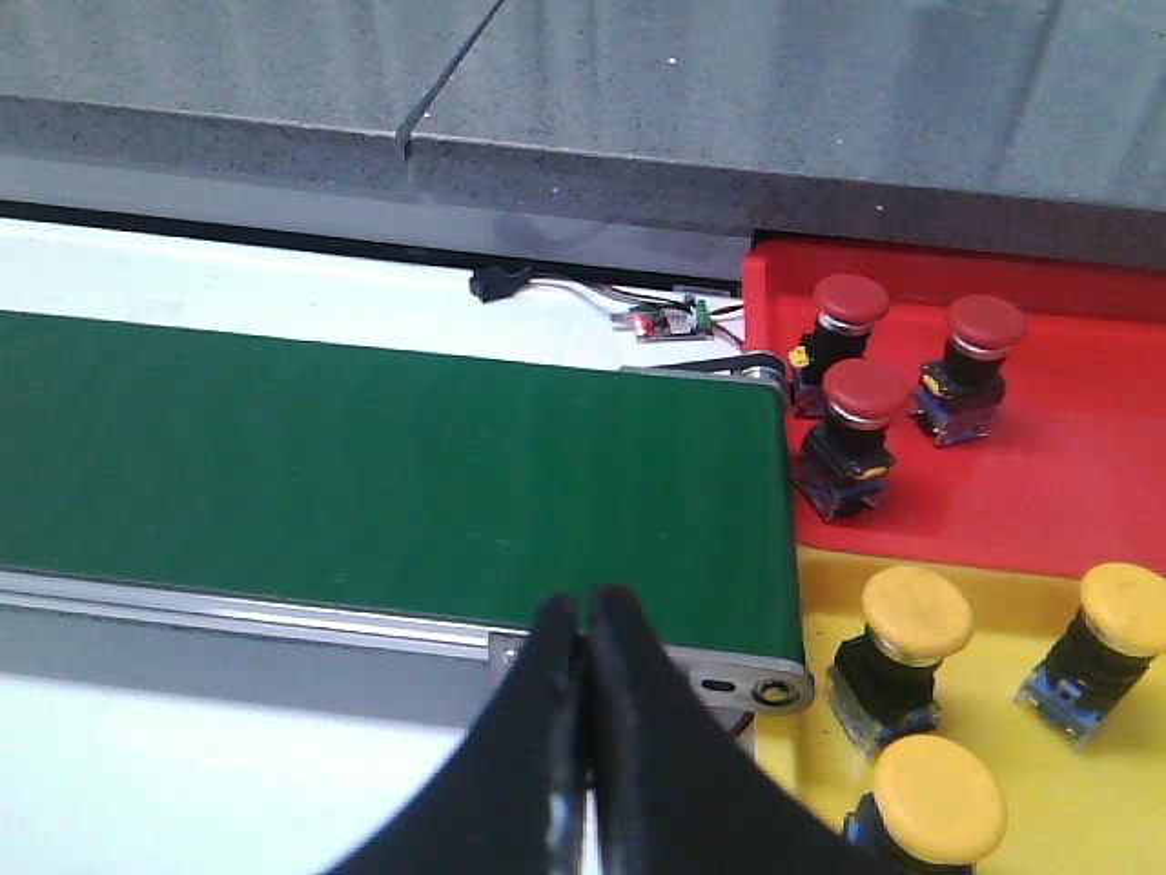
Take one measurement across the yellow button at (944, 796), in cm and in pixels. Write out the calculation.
Physical size ≈ 3.6 cm
Edges: (885, 827), (989, 774)
Size in pixels = √((989 - 885)² + (827 - 774)²) = 117 px
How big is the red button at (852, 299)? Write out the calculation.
Physical size ≈ 3.6 cm
Edges: (815, 299), (888, 299)
Size in pixels = 888 - 815 = 73 px
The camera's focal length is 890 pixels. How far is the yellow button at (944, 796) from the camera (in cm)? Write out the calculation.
Distance from the camera = focal length · physical size / size in pixels = 890 · 3.6 / 117 = 27.4 cm
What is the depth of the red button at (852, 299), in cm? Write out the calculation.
Distance from the camera = focal length · physical size / size in pixels = 890 · 3.6 / 73 = 43.9 cm
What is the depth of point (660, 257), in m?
0.594
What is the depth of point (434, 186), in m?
0.565
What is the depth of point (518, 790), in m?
0.072
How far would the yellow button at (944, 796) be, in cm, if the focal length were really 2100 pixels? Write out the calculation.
Distance from the camera = focal length · physical size / size in pixels = 2100 · 3.6 / 117 = 64.6 cm
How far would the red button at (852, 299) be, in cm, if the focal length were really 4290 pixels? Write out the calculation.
Distance from the camera = focal length · physical size / size in pixels = 4290 · 3.6 / 73 = 211.6 cm
